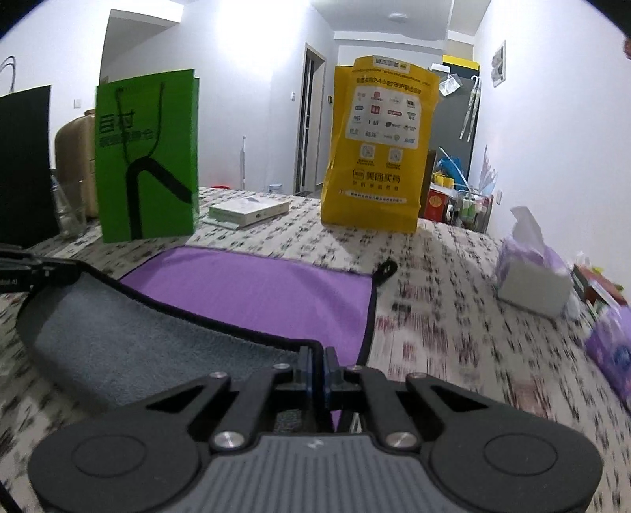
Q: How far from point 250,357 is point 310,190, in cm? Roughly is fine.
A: roughly 415 cm
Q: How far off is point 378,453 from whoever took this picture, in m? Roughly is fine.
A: roughly 0.05 m
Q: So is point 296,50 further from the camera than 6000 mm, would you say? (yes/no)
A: no
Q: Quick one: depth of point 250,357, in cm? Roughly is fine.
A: roughly 17 cm
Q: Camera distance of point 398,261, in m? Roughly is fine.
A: roughly 0.40 m
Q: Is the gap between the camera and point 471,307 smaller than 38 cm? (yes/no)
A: yes
